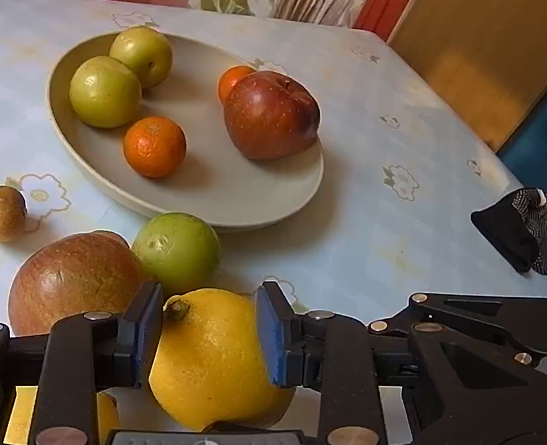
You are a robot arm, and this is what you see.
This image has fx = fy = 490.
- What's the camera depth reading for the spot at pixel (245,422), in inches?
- 6.0 in
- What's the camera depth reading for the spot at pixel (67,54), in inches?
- 11.7 in
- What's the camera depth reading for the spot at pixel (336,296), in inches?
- 12.1 in
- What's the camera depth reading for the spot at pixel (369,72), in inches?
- 22.1 in
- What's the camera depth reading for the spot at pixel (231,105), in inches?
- 12.6 in
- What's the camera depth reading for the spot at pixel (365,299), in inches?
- 12.5 in
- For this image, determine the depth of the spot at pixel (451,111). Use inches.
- 23.8 in
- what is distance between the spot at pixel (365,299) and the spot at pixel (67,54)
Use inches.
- 10.0 in
